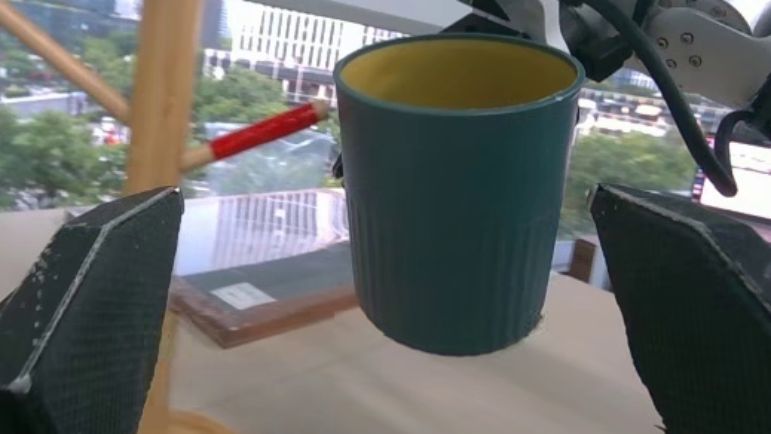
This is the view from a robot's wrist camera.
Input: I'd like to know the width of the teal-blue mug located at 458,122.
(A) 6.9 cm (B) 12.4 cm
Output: (A) 6.9 cm
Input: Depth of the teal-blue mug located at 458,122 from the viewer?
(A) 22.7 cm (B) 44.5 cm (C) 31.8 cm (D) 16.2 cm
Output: (D) 16.2 cm
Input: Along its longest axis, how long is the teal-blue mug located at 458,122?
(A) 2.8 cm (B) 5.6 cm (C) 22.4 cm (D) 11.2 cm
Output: (D) 11.2 cm
